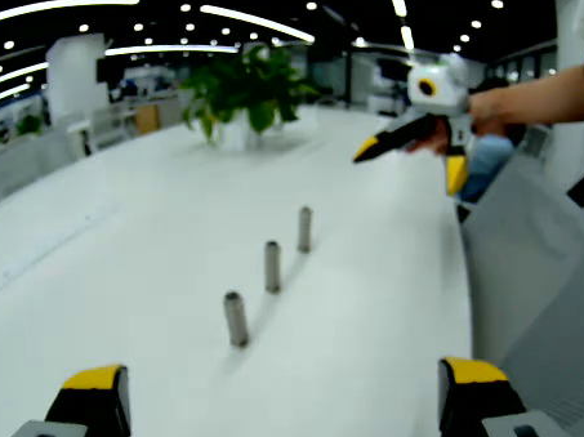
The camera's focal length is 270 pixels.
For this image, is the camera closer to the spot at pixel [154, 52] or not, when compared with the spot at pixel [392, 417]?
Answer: No
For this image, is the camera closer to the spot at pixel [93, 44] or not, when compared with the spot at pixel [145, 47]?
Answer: Yes
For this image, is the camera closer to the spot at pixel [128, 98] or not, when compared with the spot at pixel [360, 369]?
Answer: No
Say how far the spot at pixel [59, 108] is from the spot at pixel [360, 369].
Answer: ~5.5 m
